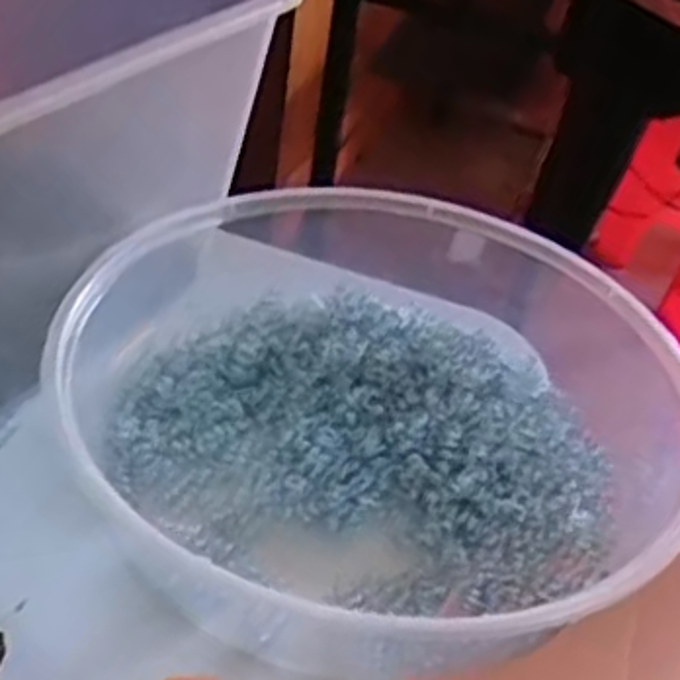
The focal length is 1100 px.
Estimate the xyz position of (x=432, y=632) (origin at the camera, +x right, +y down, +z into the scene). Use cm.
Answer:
(2.7, 8.4, 31.4)

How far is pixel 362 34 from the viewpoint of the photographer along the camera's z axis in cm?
164.2

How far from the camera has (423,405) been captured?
1.440 ft

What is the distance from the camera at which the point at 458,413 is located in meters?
0.435

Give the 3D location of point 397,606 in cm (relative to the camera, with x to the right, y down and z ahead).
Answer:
(2.0, 9.3, 38.1)

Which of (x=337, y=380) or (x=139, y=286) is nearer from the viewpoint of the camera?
(x=337, y=380)

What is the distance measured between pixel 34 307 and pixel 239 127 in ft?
0.378

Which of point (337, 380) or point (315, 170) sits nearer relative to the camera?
point (337, 380)

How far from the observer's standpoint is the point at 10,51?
27.09 inches

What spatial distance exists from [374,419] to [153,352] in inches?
3.86

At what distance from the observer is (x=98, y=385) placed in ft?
1.438

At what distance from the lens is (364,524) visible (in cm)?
40.4

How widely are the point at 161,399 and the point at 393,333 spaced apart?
10.1 cm

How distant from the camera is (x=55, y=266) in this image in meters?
0.452

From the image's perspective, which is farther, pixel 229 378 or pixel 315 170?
pixel 315 170

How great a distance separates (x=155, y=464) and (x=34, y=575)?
6.3 centimetres

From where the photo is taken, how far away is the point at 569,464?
43.0 cm

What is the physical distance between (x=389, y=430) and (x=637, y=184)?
5.587 ft

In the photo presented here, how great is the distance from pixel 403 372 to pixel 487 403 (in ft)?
0.122

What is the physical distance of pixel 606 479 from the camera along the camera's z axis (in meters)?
0.433

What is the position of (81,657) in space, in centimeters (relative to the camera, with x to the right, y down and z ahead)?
(-8.4, 10.3, 35.7)

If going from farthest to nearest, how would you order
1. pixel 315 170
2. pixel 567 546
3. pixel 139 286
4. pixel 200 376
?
1. pixel 315 170
2. pixel 139 286
3. pixel 200 376
4. pixel 567 546

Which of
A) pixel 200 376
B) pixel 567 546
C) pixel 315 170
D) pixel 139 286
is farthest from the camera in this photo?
pixel 315 170
